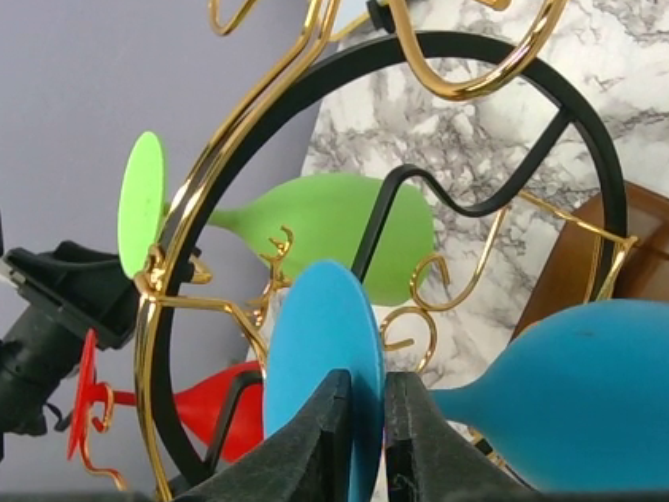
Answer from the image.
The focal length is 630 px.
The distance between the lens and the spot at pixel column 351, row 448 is 13 centimetres.
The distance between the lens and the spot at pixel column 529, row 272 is 46 centimetres.
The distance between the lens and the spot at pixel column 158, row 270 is 24 centimetres.
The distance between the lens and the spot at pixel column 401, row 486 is 8 centimetres.
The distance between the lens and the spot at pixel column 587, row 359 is 17 centimetres.
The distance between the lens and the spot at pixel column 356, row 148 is 72 centimetres.
